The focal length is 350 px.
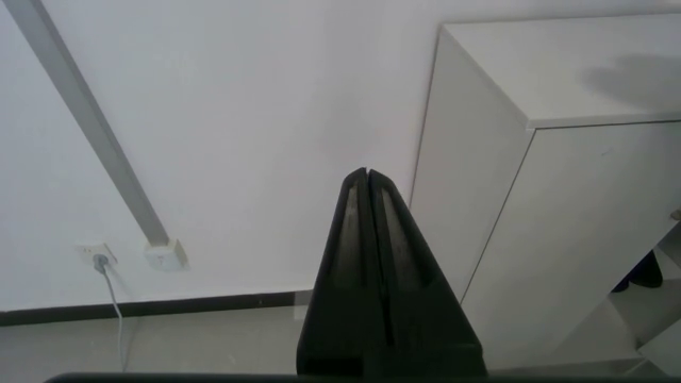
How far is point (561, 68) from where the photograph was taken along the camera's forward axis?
345 millimetres

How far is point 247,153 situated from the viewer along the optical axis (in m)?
0.604

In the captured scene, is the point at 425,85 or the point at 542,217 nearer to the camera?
the point at 542,217

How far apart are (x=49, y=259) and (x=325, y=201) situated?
61.9 cm

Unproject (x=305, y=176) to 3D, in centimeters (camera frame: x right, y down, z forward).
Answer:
(-6.2, -3.5, 64.9)

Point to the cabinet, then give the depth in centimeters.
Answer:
(511, 213), 34.9 centimeters

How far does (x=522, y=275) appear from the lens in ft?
1.437

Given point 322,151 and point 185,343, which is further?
point 185,343

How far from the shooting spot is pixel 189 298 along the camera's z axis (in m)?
0.895

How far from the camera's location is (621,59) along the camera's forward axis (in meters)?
0.354

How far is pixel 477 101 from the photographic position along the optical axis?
38.5 cm

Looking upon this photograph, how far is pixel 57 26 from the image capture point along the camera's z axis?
1.471 feet

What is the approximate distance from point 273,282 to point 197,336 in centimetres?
24.5

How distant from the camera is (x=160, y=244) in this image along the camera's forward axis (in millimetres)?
729

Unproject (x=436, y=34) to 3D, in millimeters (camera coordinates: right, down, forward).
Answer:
(137, -226, 492)

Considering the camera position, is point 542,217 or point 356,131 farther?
point 356,131

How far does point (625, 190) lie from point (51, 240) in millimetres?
959

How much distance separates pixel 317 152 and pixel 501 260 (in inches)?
13.53
